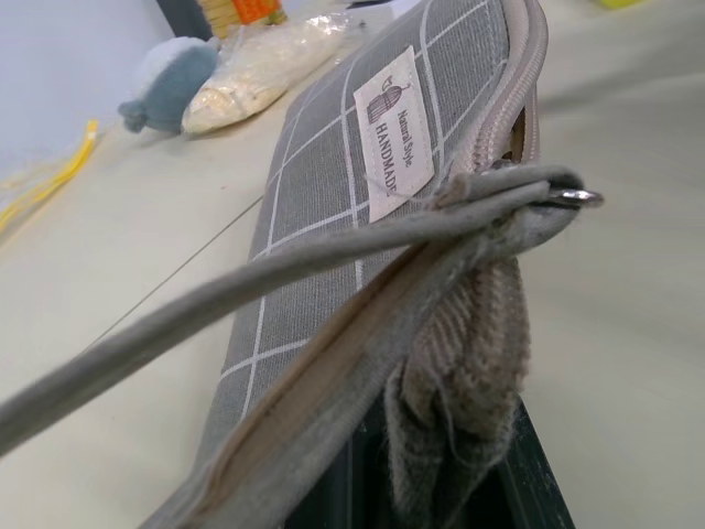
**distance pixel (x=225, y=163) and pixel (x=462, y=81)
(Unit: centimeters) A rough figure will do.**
24 cm

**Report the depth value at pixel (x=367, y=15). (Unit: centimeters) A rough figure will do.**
42 cm

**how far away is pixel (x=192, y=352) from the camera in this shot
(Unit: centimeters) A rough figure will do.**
17 cm

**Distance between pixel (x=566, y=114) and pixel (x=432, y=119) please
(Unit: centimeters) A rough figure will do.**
12 cm

